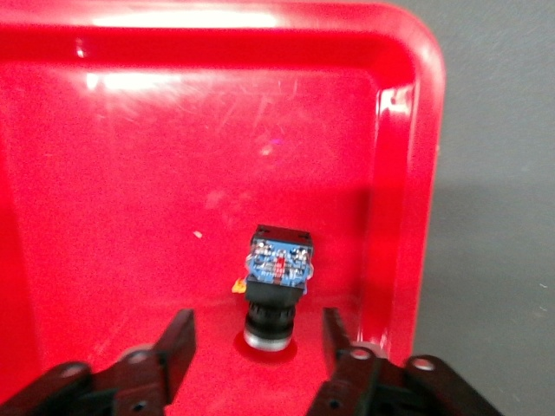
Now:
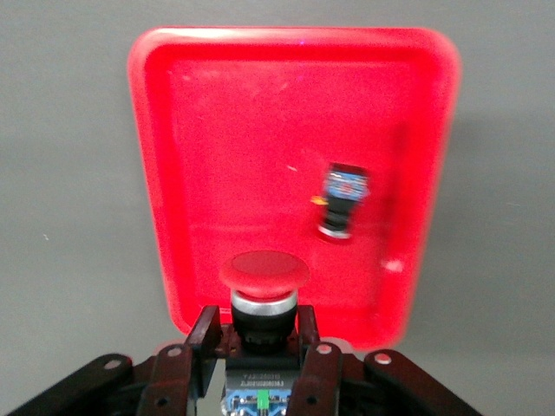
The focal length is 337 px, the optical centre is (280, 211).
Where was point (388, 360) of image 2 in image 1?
on the gripper
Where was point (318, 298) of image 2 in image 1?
out of view
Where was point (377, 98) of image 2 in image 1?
[322, 126]
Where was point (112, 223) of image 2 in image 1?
out of view
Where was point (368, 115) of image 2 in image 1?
[309, 152]
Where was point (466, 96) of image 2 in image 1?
[456, 125]
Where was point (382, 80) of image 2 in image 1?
[328, 98]
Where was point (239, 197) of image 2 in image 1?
[115, 280]
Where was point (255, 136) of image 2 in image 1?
[135, 184]
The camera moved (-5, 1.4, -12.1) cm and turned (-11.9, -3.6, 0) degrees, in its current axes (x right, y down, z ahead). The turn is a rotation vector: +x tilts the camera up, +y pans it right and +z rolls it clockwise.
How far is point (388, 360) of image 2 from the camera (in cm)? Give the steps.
In image 1: it moves with the camera, so can't triangulate
Estimated depth: about 10.8 cm
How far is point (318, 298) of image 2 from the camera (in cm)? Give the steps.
In image 1: out of view, so can't triangulate
Estimated depth: about 39.4 cm
